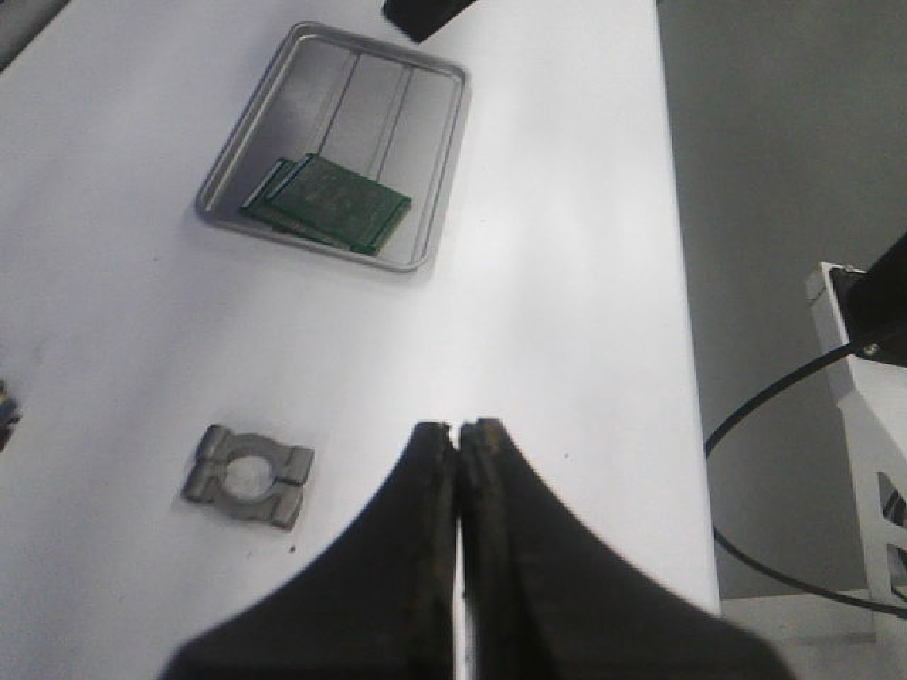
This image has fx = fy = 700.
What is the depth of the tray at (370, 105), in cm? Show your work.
Real size ≈ 14.8 cm
Edges: (241, 117), (451, 175)
Size in the image = √((451 − 241)² + (175 − 117)²) = 218 px
Depth = focal length × real size ÷ size in the image = 700 × 14.8 ÷ 218 = 47.5 cm
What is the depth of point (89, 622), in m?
0.28
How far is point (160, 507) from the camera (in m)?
0.31
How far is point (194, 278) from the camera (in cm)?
39.0
